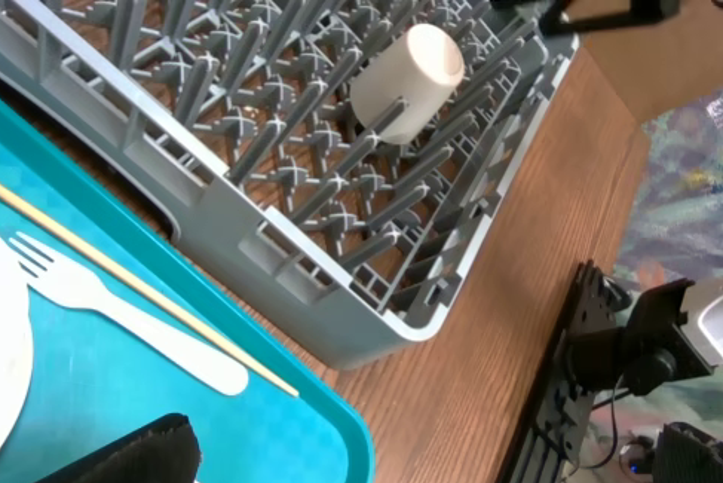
Would you say the teal tray seen at column 285, row 473 is less than 70 cm from the gripper's fingertips? True or false? true
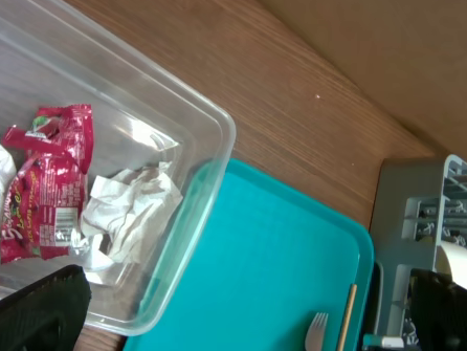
Would you say the teal tray seen at column 284, row 253 is less than 20 cm from the gripper's fingertips? True or false? false
